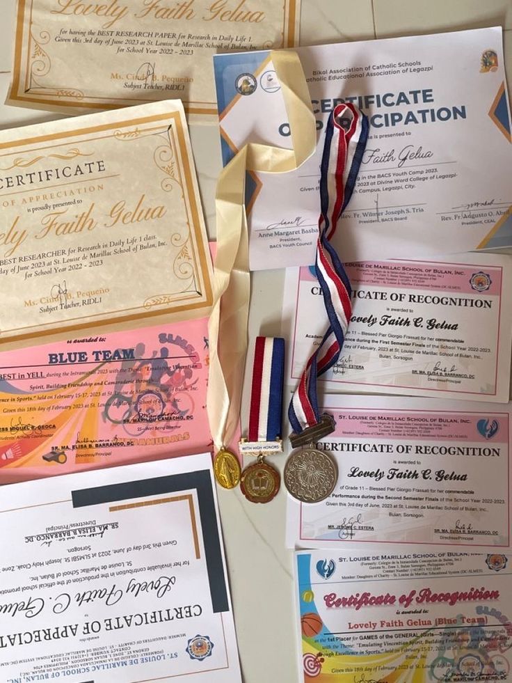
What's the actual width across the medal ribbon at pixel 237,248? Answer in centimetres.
2.8
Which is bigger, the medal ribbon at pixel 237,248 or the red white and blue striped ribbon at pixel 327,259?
medal ribbon
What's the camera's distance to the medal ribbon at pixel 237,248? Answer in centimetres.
98.2
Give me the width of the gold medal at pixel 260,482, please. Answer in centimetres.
3.8
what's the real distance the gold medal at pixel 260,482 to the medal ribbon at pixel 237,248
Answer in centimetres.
22.9
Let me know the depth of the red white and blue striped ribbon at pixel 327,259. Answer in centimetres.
96.9
